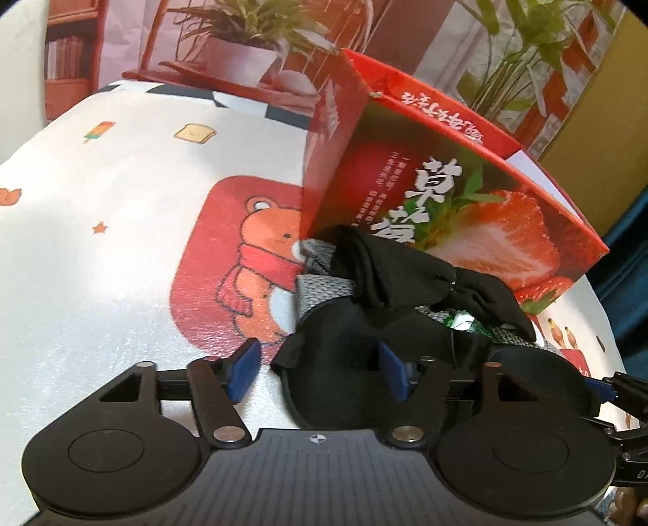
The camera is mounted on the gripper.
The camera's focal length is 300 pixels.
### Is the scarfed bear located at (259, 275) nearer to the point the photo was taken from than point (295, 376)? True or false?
False.

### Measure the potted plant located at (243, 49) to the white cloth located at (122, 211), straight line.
About 16.8 inches.

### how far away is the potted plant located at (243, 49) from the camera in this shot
About 16.5 inches.

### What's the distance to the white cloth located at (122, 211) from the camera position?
About 7.2 inches.

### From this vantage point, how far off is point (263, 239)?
About 8.4 inches.

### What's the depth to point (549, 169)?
About 21.3 inches.

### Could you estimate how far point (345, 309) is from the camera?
About 6.5 inches.

